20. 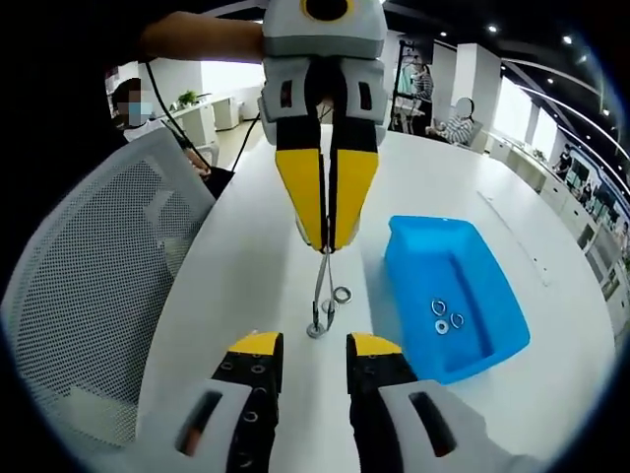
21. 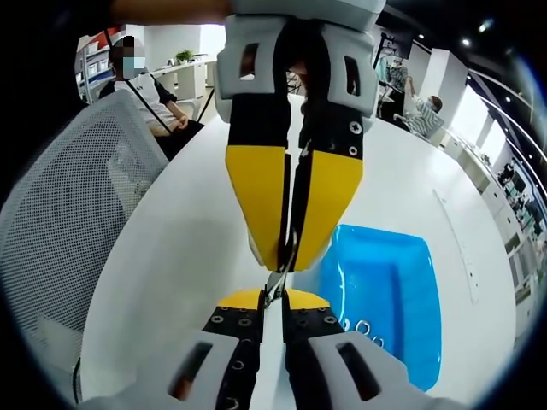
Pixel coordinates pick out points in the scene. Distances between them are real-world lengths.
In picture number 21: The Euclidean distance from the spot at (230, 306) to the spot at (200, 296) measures 3.3 in.
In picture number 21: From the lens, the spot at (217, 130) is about 13.5 in away.
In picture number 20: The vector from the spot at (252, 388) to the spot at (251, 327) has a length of 4.5 in.
